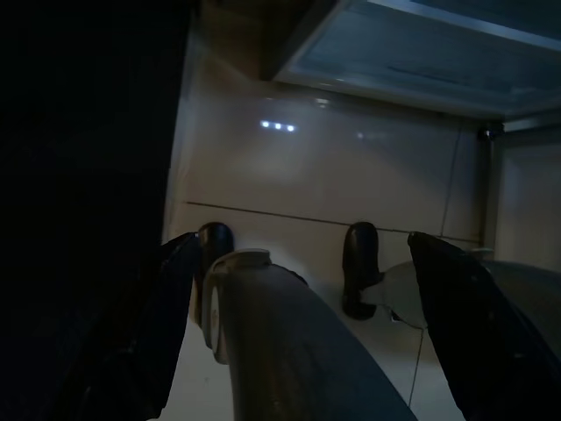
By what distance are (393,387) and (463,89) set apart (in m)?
0.61

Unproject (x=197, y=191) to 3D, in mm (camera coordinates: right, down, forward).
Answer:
(-147, -31, 611)

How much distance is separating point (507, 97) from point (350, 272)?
0.42 metres

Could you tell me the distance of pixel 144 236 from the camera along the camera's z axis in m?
0.59

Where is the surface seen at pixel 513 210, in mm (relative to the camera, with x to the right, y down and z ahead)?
(433, 2, 673)

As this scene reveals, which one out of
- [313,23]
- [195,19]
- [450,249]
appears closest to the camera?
[450,249]

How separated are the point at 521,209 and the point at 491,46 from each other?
1.196 feet

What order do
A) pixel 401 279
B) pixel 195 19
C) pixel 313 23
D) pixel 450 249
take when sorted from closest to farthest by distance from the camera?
pixel 450 249, pixel 313 23, pixel 401 279, pixel 195 19

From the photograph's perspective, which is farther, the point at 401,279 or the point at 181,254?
the point at 401,279

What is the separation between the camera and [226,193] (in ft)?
2.05

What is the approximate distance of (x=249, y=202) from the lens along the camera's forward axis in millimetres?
635

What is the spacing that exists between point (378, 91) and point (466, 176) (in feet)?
0.96

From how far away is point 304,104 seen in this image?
0.64m

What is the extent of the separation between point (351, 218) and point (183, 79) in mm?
388

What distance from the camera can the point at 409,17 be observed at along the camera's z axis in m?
0.36

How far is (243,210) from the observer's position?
63.3 cm

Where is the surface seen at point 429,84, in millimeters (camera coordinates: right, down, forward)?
(243, -210, 597)

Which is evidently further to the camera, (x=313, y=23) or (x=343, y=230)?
(x=343, y=230)

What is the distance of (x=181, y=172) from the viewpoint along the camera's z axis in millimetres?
601

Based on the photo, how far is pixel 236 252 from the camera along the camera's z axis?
0.42 meters

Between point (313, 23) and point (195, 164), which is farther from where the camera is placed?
point (195, 164)

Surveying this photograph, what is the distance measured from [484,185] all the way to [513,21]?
1.392ft

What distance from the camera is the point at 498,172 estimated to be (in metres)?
0.69
